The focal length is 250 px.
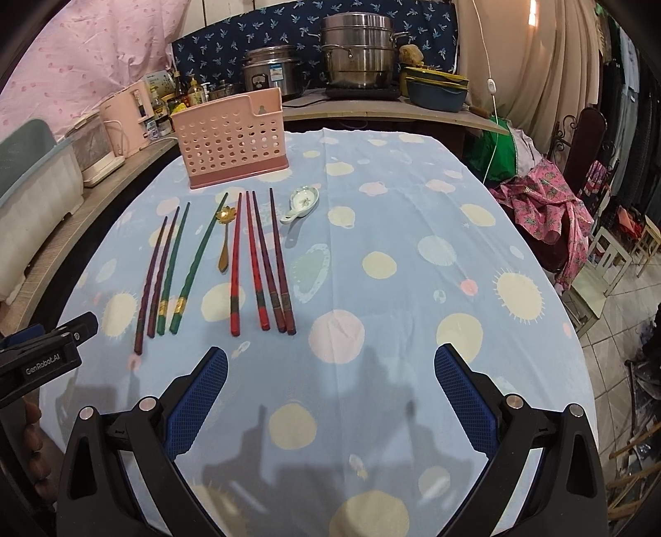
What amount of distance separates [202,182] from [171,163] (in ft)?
0.82

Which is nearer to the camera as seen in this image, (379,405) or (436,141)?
(379,405)

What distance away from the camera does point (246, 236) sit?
11.58 inches

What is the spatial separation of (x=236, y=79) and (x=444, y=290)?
1.43m

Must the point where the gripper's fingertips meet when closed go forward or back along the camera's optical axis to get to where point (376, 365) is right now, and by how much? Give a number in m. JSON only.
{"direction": "forward", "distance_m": 0.057}

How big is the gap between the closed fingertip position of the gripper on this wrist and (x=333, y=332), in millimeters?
78

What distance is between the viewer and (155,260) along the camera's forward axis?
0.28 m

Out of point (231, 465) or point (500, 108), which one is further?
point (500, 108)

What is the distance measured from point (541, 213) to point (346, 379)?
98.7cm

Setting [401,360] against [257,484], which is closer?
[257,484]

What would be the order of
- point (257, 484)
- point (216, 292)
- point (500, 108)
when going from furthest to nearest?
point (500, 108) > point (216, 292) > point (257, 484)

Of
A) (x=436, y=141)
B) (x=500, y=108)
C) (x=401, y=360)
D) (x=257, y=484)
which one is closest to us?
(x=257, y=484)

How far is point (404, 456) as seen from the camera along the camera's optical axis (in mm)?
138

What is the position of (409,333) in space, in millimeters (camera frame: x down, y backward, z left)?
(46, -202, -63)

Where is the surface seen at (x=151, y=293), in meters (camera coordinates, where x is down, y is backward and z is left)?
(0.019, -0.242, 0.208)

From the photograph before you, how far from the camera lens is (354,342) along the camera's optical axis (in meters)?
0.20

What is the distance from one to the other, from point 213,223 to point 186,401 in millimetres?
291

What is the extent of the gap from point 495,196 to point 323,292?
93.3 centimetres

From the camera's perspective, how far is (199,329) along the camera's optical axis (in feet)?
0.70

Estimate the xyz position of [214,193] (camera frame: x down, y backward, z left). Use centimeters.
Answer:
(-13.8, -37.2, 19.3)

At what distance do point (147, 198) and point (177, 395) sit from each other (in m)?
0.49

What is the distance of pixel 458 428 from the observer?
5.73 inches

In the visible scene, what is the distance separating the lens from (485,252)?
261 mm

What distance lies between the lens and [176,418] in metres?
0.06

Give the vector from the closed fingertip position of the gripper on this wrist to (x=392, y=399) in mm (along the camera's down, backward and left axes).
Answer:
(51, -38, -42)

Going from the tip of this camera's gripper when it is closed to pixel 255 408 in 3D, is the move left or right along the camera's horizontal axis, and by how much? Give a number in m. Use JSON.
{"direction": "left", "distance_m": 0.058}

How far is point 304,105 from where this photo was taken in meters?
0.73
